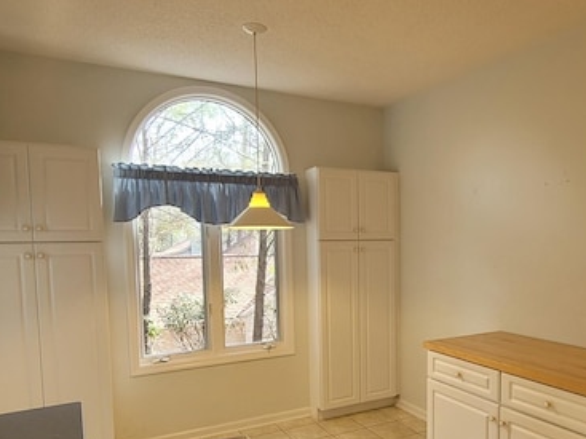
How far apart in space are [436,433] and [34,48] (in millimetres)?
3440

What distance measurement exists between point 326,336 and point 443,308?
0.98m

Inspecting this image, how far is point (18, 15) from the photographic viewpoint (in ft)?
9.73

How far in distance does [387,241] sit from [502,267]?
1.22m

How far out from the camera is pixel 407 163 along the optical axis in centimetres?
426

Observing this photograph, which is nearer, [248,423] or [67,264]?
[67,264]

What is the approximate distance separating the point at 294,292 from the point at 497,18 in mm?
2493

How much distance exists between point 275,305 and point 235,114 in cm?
159

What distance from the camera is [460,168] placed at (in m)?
3.65

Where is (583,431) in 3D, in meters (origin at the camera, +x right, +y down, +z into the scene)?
(1.26, 0.92, 1.92)

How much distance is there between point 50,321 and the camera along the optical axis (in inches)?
126

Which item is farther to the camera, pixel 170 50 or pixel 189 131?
pixel 189 131

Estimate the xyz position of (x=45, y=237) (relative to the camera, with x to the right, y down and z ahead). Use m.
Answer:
(-1.49, 0.13, 3.24)

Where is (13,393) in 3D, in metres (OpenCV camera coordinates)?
(-1.67, 1.07, 3.11)

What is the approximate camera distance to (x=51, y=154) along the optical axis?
327 cm

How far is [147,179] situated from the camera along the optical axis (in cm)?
366

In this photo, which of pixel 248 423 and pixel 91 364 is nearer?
pixel 91 364

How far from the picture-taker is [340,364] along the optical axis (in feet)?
13.3

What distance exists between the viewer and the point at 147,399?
12.1ft

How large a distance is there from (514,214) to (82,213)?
278cm

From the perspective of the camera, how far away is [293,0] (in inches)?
105
